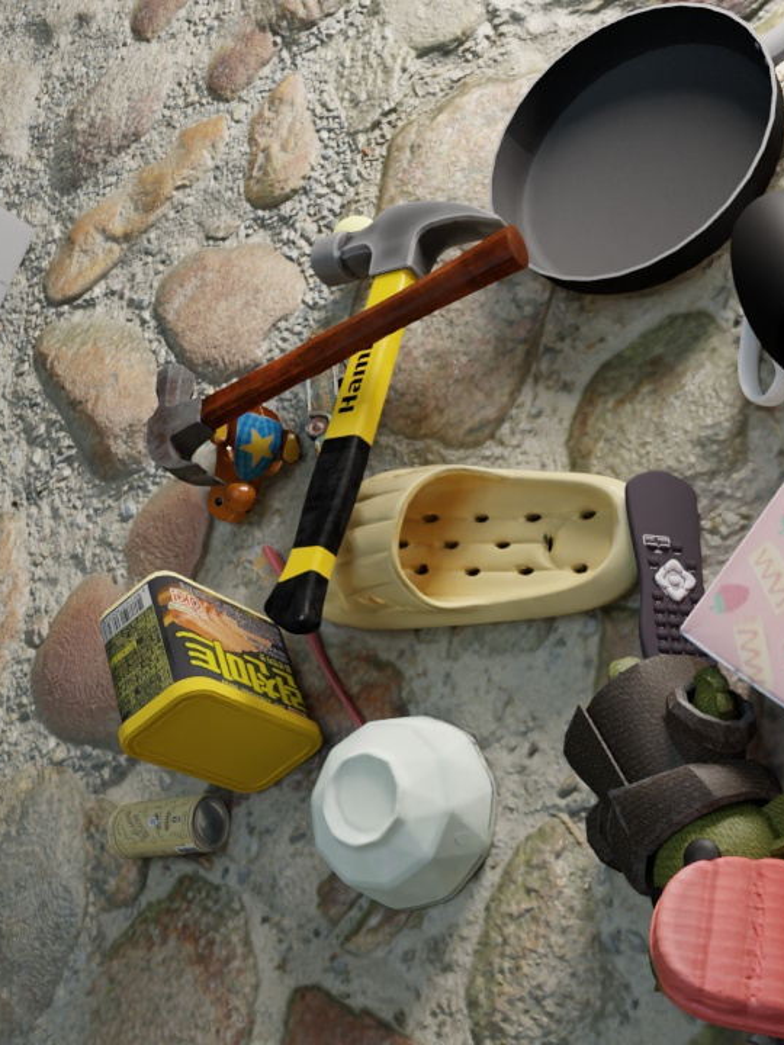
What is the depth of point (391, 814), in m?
0.761
